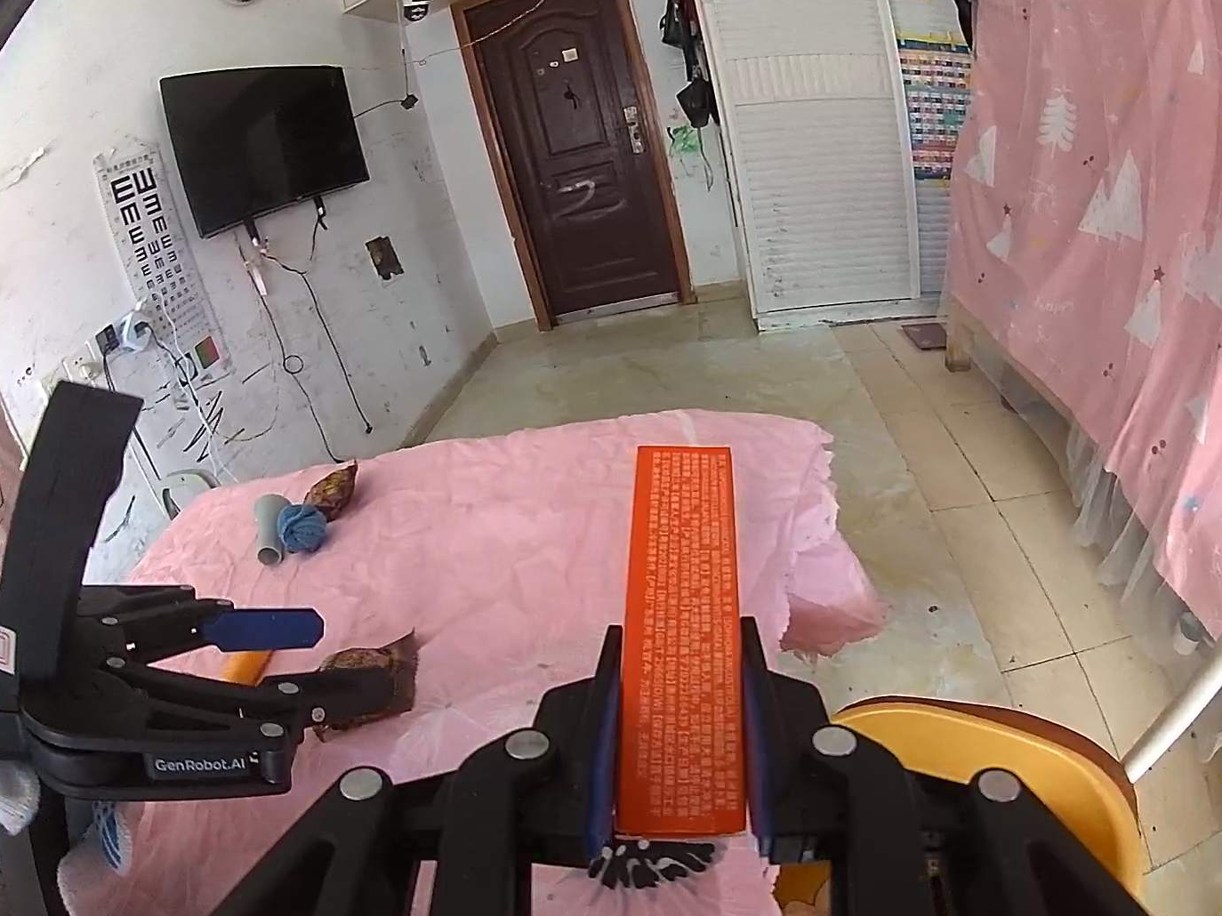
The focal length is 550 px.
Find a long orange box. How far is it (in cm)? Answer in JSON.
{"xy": [680, 629], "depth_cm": 10.8}
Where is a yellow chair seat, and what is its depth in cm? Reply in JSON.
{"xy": [987, 753], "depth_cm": 25.1}
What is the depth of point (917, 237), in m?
2.05
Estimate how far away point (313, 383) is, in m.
1.49
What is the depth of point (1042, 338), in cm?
117.0
